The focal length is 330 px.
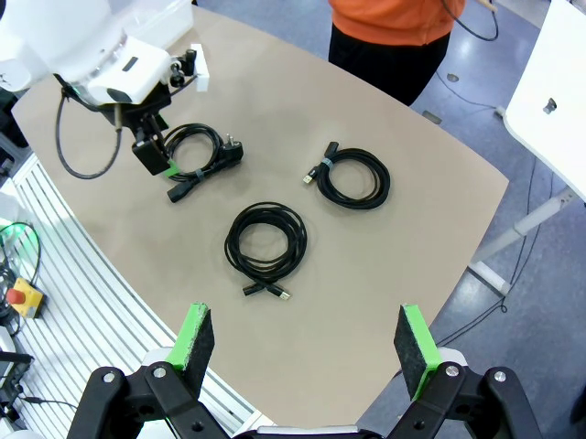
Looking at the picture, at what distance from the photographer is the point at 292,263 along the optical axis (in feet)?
1.628

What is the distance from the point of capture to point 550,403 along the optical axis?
1.122 m

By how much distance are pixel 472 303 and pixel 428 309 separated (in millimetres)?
1066

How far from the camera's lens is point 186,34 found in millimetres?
729

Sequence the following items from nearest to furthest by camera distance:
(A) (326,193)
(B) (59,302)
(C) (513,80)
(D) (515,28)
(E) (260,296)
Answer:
(E) (260,296) → (A) (326,193) → (B) (59,302) → (C) (513,80) → (D) (515,28)

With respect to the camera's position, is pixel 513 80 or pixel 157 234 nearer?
pixel 157 234

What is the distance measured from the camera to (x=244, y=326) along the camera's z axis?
487mm

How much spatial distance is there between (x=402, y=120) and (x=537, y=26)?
3.052 m

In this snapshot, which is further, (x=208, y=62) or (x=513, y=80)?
(x=513, y=80)

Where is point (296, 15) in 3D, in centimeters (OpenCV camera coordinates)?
(1.8, -155.0, 207.4)

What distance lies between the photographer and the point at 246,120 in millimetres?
616

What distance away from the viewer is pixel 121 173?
591mm

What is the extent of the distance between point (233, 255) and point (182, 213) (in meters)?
0.135

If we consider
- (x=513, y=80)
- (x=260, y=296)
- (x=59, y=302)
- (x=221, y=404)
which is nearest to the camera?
(x=260, y=296)

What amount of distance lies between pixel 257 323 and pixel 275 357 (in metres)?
0.058

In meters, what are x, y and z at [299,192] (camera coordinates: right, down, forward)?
(0.010, -0.059, 0.559)

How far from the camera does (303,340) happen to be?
47.7cm

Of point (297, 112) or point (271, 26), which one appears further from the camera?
point (271, 26)

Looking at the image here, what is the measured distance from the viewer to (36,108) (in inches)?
27.06

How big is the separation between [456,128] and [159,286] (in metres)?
1.754

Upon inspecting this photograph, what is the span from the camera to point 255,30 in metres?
0.716

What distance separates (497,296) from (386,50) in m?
1.228

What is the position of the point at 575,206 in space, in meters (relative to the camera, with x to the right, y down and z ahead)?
(1.682, -0.125, 1.455)
